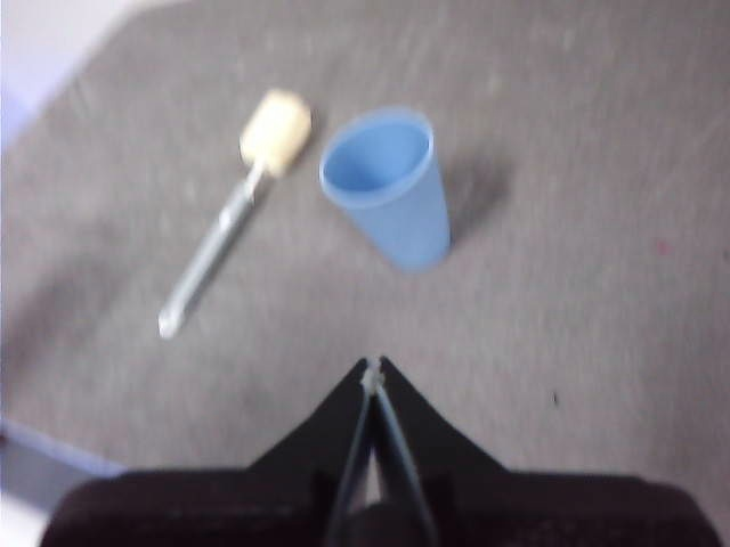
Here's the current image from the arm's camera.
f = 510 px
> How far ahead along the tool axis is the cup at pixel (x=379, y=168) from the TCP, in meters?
~0.268 meters
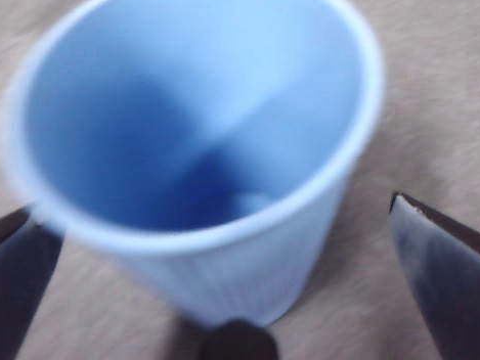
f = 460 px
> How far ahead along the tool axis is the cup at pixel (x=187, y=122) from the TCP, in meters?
~0.019 meters
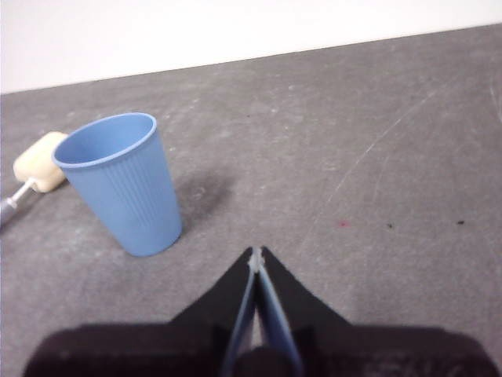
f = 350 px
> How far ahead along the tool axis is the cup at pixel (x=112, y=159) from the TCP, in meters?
~0.120 meters
